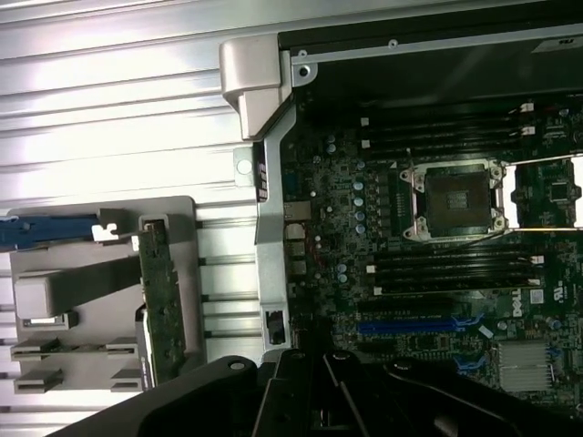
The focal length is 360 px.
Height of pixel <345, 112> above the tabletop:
2.2 centimeters.
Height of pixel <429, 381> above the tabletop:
27.0 centimeters.
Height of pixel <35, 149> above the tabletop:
0.0 centimeters.
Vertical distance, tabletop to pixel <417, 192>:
1.6 centimeters.
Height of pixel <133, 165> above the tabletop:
0.0 centimeters.
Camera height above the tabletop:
36.6 centimeters.
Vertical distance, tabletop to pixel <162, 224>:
4.4 centimeters.
